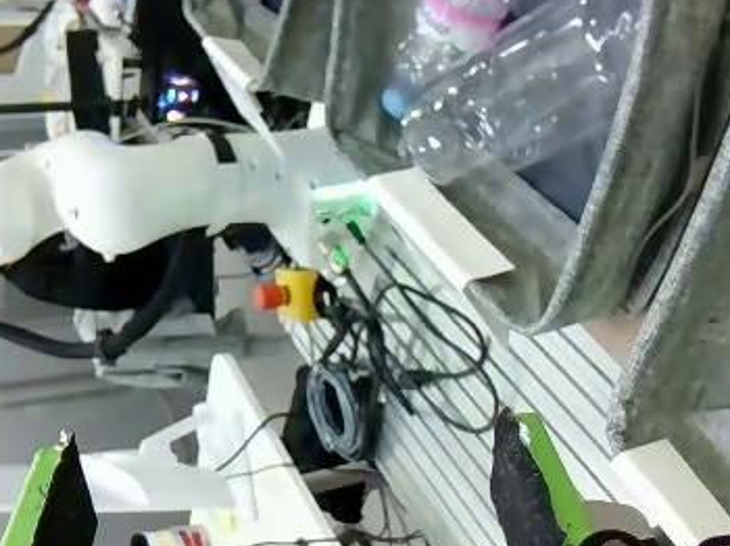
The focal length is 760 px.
Q1. Give the 3D distance separating the spot at pixel (580, 303) and the spot at pixel (505, 232). Report lengths in cm. Leave out the unit.
A1. 12.1

Q2. Work out how far the spot at pixel (134, 167) is from the camera's viewpoint. Report lengths in cm. Leave out the unit.
A2. 79.4

Q3. Nearer to camera: the spot at pixel (580, 303), or the spot at pixel (34, 522)?
A3. spot at pixel (34, 522)

Q4. Where along the depth axis is the spot at pixel (153, 503), counting from the camera in cm? Leave out the unit.
A4. 87.9

Q5. Depth estimate for the spot at pixel (505, 232), please. Report lengths in cm. Leave out the unit.
A5. 51.6

Q6. So how far away from us is the spot at pixel (655, 474) in this picture in cm? Leave out the unit.
A6. 33.9

Q7. Can you estimate how far the spot at pixel (134, 167) is from the spot at pixel (655, 474) in cm? Leave out the unit.
A7. 63.4

